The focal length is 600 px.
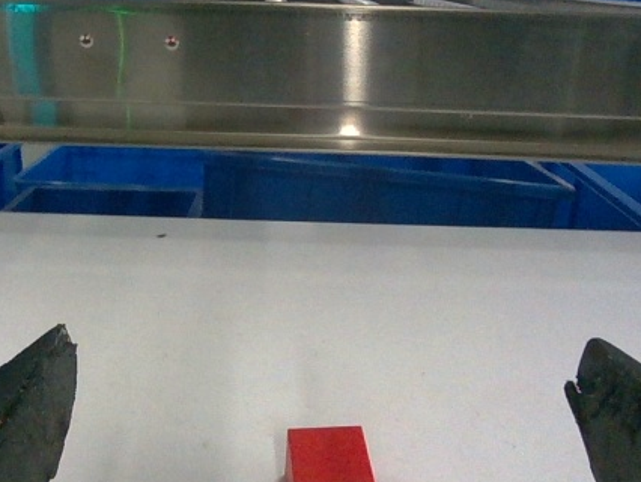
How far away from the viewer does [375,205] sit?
77.9cm

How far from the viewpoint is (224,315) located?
1.305ft

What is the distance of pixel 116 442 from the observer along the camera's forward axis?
0.308 m

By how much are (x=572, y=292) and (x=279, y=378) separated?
23.1cm

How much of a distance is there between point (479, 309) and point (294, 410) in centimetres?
15.9

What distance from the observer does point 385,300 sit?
424 millimetres

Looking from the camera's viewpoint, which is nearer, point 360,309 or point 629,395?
point 629,395

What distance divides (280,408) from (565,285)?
0.800 ft

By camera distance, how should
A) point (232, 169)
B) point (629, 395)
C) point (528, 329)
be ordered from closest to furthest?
1. point (629, 395)
2. point (528, 329)
3. point (232, 169)

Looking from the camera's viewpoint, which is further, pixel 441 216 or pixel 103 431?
pixel 441 216

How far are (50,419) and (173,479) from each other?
0.228 meters

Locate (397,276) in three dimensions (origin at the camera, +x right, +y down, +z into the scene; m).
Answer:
(0.056, 0.026, 0.450)

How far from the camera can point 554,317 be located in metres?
0.427

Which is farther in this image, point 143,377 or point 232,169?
point 232,169

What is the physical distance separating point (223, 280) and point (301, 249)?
0.072m

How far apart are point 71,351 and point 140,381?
26.3 centimetres

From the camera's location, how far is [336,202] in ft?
2.525

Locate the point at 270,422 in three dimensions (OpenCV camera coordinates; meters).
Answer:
(-0.027, 0.098, 0.328)

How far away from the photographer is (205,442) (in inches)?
12.33

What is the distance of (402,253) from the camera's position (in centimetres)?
47.4

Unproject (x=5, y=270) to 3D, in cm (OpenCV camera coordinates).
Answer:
(-22.8, 2.2, 41.9)

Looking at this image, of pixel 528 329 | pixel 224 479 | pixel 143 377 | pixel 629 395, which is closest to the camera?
pixel 629 395

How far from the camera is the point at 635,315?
43.6 cm
